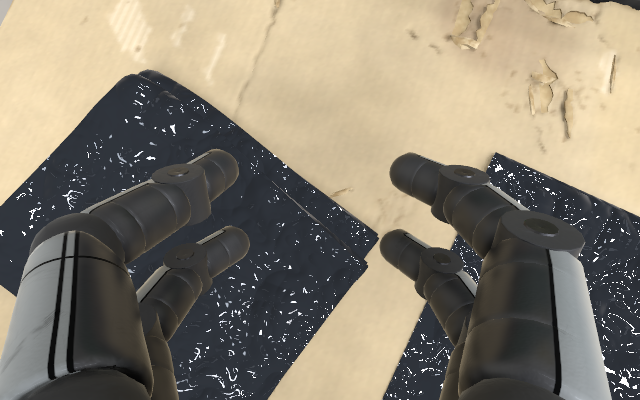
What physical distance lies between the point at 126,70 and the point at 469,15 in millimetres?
289

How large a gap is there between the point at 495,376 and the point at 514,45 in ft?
0.94

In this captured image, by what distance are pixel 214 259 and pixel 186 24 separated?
9.25 inches

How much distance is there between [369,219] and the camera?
23.7 centimetres

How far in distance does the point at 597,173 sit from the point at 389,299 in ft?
0.60

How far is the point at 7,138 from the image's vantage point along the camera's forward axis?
26.0 centimetres

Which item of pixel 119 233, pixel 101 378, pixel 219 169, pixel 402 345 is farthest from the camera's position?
pixel 402 345

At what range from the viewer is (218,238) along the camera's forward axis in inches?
5.24

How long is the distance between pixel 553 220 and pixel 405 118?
0.18 m

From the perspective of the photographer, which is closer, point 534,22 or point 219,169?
point 219,169

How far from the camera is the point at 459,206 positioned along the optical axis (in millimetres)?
95

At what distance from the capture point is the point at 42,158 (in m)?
0.26

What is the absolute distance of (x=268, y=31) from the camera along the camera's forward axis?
0.26 metres

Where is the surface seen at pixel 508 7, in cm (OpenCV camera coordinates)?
(15.4, -15.7, 25.5)

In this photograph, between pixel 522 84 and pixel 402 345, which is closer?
pixel 402 345

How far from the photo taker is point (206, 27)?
266 millimetres

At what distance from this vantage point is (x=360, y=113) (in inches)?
9.77

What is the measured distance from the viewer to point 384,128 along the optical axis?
24.6cm

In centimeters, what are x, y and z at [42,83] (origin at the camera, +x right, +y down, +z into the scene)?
(-23.6, -9.9, 26.5)

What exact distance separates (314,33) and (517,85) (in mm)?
168

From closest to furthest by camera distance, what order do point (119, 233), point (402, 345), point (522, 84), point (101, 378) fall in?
point (101, 378), point (119, 233), point (402, 345), point (522, 84)

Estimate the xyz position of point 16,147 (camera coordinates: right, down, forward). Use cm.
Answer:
(-25.1, -4.3, 25.8)
